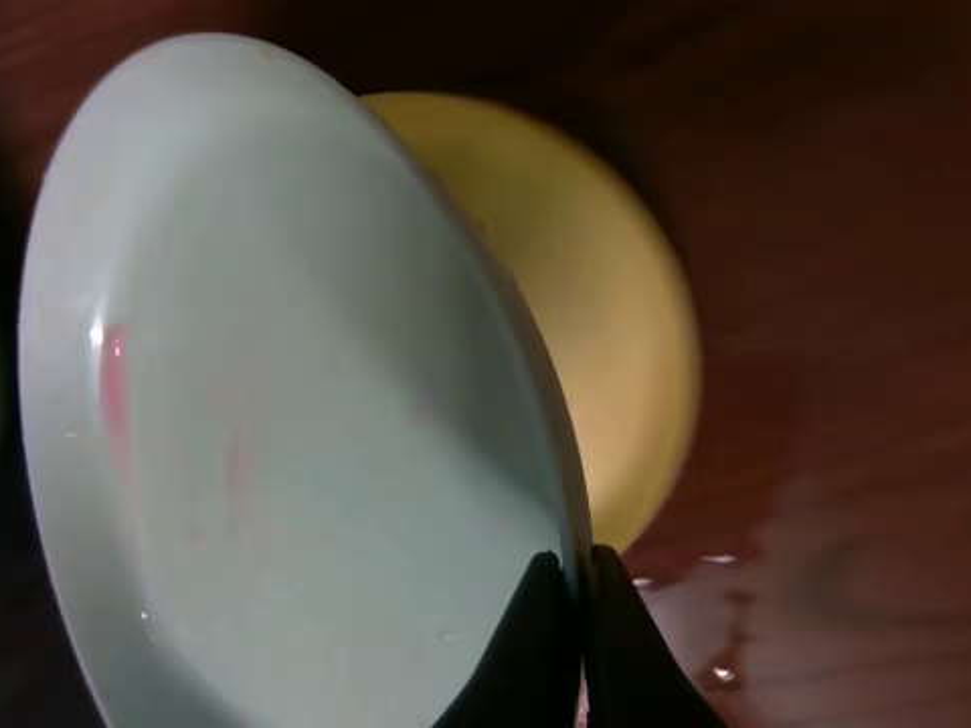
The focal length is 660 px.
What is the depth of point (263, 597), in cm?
14.7
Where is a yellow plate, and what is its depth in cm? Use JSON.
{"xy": [611, 346], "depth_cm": 22.0}
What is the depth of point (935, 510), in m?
0.242
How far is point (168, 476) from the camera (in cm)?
15.3
